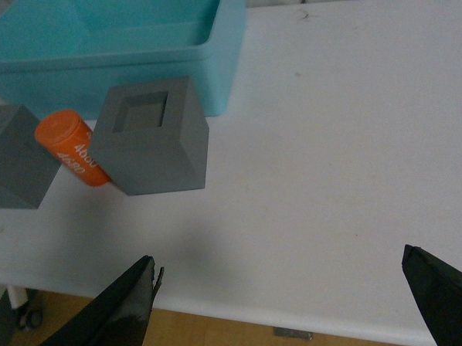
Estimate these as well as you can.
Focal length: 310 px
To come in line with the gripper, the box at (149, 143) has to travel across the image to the right.
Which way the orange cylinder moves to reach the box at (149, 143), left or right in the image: right.
